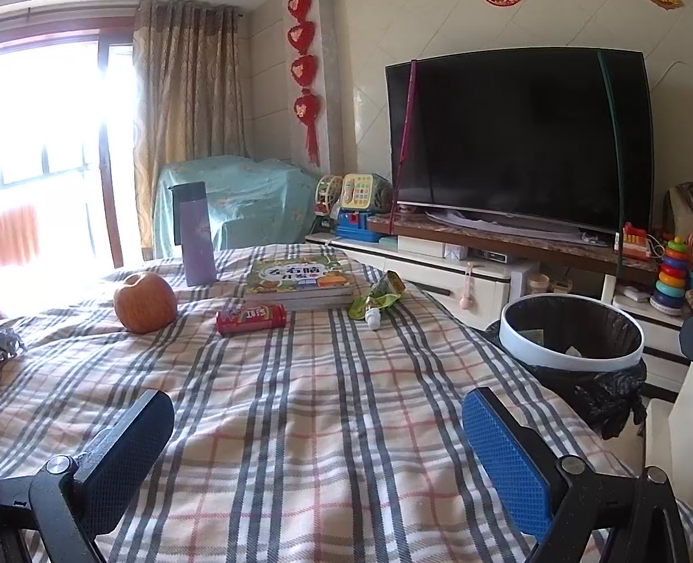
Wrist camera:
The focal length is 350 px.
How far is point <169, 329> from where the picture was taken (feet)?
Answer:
1.5 ft.
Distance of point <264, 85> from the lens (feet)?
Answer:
8.3 ft.
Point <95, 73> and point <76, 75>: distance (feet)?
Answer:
1.1 ft.
